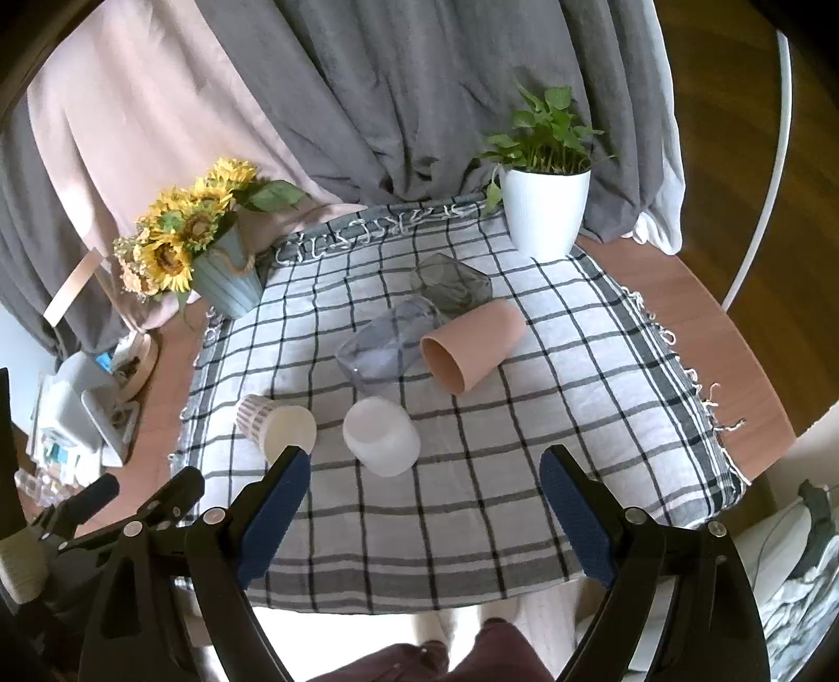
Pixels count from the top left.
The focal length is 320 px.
The plain white cup at <380, 432> doesn't move. Which way, right or left, does the plant at <546, 143> need to travel in the image to reach it? -> left
In the photo, compared with the checked cloth at <464, 529>, is the pink cup at <461, 351> down or up? -> up
In image coordinates, must the pink cup at <461, 351> move up or down to reach the plant at <546, 143>? -> up
Is the pink cup at <461, 351> thinner than 10 cm in width? -> Yes
Should the plain white cup at <380, 432> go down or up in the frame in order to reach the plant at <546, 143>? -> up
